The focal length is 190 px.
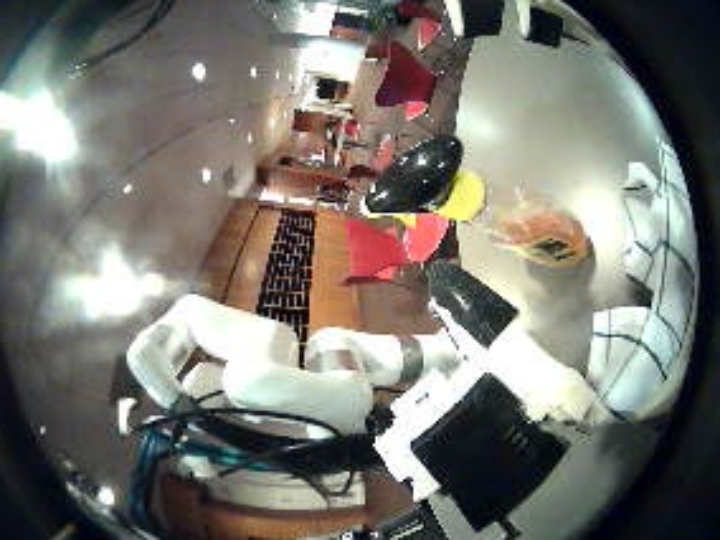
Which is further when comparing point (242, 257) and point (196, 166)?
point (242, 257)

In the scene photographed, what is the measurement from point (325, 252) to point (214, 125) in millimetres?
3057

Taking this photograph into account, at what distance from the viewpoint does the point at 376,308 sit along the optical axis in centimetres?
270.0

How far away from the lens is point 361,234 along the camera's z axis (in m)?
1.205

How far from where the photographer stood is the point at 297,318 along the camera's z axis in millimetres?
2937

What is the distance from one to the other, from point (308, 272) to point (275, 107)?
4.754 meters

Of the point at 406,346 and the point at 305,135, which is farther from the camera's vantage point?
the point at 305,135

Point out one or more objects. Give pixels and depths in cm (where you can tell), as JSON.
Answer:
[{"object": "wooden floor", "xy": [249, 257], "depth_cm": 314.8}, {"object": "cloth", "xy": [655, 308]}]

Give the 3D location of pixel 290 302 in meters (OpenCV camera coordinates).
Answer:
(-1.134, 0.537, 2.990)

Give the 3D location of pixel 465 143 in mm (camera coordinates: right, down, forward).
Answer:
(223, -266, 330)

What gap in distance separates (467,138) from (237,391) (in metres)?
0.569

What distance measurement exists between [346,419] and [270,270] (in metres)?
3.357

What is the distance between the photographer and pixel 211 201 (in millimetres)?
2711

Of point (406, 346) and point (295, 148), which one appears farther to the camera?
point (295, 148)

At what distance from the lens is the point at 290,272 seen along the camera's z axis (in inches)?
128.86

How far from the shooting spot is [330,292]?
10.852 ft

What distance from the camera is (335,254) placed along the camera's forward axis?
12.281 ft

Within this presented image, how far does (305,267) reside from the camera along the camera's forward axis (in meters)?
3.418
